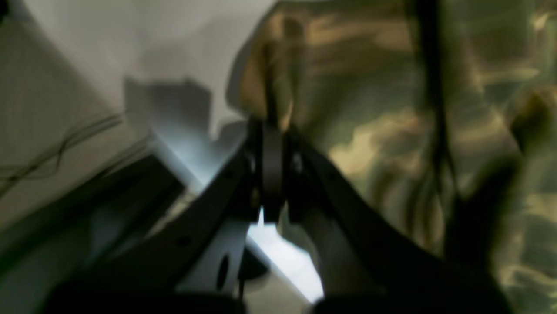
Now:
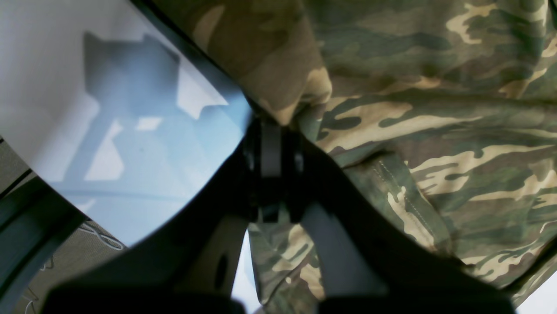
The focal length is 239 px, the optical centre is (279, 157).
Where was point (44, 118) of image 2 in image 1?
[150, 66]
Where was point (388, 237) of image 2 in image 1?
on the gripper
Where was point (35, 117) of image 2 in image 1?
[140, 66]
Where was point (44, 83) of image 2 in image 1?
[154, 23]
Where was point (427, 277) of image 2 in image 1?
on the gripper
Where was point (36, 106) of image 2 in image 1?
[143, 52]
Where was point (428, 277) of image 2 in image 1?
on the gripper
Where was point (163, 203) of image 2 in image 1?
hidden
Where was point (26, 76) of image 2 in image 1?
[136, 15]
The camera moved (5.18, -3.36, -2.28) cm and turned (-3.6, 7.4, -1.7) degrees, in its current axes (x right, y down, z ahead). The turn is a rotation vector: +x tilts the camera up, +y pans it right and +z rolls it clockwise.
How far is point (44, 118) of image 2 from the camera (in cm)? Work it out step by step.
Match in image 1: (150, 66)
Lens distortion: small
Without the rotation = (150, 66) rotated by (3.6, -7.4, 1.7) degrees = (106, 35)
Parallax in y = 35 - 118 = -83 px
Pixels from centre = 35 - 157 = -122 px
Depth = (focal length * move down - pixels from centre * move ahead) / parallax = (239 * (-3.36) - (-122) * (-2.28)) / (-83) = (-803.04 - 278.16) / (-83) = -1081.2 / (-83) = 13.0 cm
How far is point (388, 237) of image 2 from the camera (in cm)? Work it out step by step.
Match in image 1: it moves with the camera, so can't triangulate
Estimated depth ~ 5.8 cm
